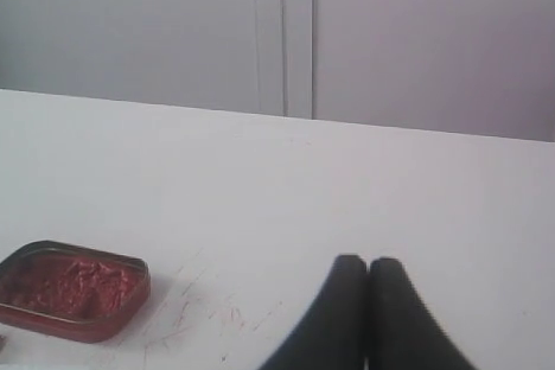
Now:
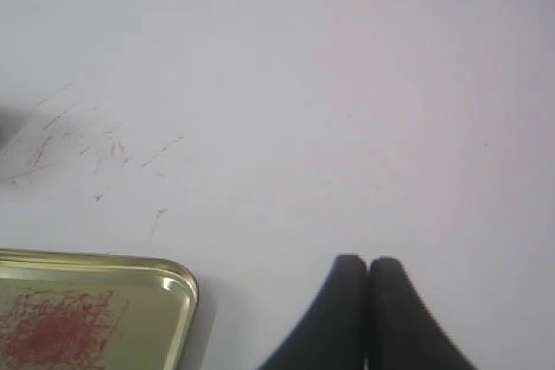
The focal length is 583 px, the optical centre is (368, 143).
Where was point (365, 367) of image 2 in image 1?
on the gripper
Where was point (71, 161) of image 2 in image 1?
[203, 324]
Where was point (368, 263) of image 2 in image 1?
on the gripper
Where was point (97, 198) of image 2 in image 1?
[223, 358]
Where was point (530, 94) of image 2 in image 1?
out of view
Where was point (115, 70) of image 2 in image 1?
[231, 239]
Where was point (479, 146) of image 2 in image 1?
[519, 315]
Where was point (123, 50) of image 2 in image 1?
[236, 219]
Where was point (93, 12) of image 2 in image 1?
[212, 183]
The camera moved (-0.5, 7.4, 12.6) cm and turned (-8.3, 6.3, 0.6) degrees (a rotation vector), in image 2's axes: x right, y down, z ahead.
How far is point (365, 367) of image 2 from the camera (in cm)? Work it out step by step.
In image 1: it moves with the camera, so can't triangulate
Depth by eye ≈ 8.3 cm
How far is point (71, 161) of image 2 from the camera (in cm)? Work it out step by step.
In image 1: (203, 324)
Lens distortion: small
With the camera's turn undone = (203, 324) rotated by (8.3, -6.3, -0.6) degrees = (140, 242)
Parallax in y = 242 - 161 = 81 px
Pixels from centre = 242 - 143 = 99 px
Depth = (focal length * move down - pixels from centre * move ahead) / parallax = (583 * 7.4 - 99 * 12.6) / 81 = (4314.2 - 1247.4) / 81 = 3066.8 / 81 = 37.9 cm
